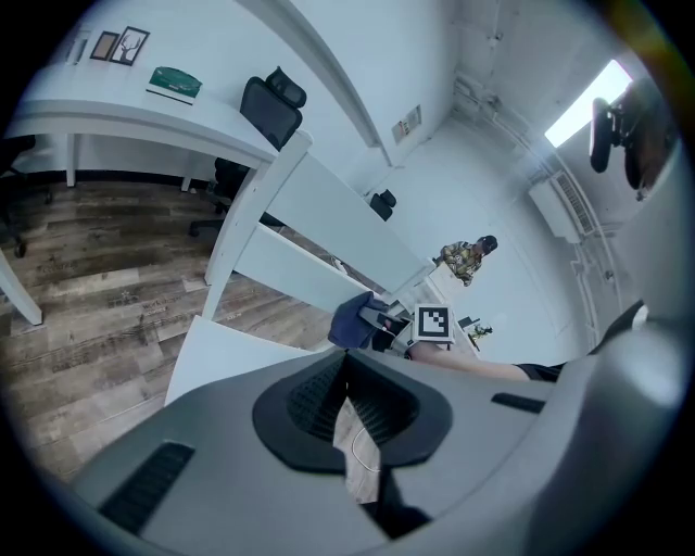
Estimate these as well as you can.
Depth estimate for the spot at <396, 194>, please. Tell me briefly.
Measured from the camera, the spot at <396, 194> is 2.54m away.
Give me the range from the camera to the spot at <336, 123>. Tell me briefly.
The depth of the spot at <336, 123> is 1.34m.
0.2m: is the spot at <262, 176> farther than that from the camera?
yes
